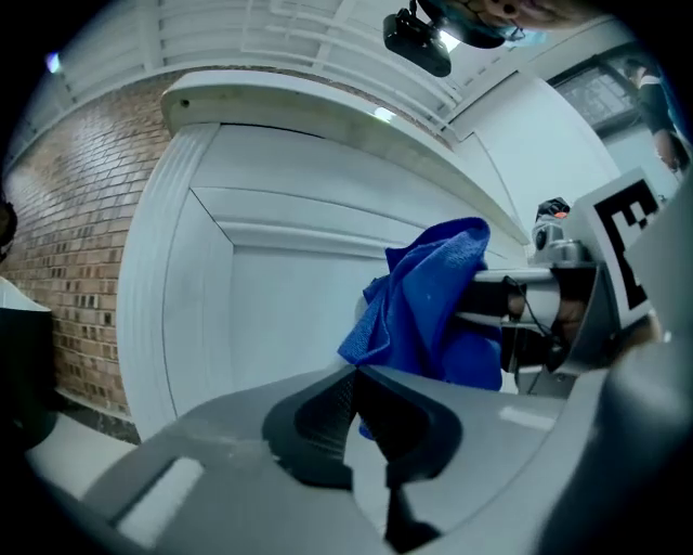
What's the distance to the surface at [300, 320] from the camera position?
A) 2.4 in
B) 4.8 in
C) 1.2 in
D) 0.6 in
B) 4.8 in
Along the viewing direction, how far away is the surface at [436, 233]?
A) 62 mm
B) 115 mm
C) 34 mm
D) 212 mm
B) 115 mm
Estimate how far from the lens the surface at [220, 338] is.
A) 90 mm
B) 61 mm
A) 90 mm
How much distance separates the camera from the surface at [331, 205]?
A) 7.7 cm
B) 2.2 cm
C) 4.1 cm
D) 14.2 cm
D) 14.2 cm
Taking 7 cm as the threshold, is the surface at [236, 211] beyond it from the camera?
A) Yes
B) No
A) Yes
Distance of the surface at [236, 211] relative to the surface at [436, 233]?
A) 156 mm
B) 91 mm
A) 156 mm
